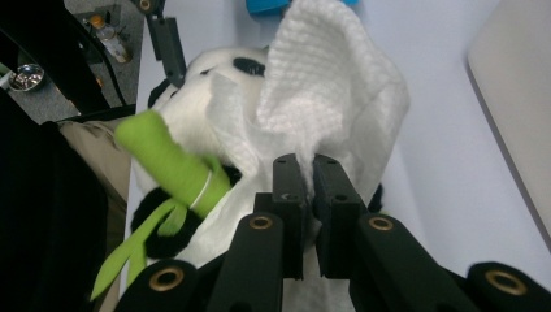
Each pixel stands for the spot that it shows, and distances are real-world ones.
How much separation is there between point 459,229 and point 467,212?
0.62 inches

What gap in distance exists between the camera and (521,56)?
0.684 ft

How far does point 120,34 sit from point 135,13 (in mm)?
136

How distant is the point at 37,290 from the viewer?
0.27 meters

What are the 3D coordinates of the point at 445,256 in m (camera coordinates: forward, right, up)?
(0.207, 0.125, -0.074)

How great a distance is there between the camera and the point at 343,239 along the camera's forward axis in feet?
0.25

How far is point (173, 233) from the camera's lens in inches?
4.86

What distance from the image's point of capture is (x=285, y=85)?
135 mm

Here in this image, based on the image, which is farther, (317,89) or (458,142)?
(458,142)

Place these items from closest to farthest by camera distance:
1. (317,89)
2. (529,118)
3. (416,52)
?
(317,89) < (529,118) < (416,52)

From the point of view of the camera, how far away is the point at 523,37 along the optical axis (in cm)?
20.6

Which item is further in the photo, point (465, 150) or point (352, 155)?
point (465, 150)

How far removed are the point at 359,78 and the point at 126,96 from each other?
3.942 ft

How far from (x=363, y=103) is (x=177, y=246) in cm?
9.5

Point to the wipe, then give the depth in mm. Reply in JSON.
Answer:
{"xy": [325, 85], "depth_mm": 133}

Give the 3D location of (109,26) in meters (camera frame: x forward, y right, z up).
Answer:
(1.081, -0.638, 0.500)

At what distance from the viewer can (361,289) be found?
7.0 centimetres

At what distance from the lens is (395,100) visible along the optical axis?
10.6 cm
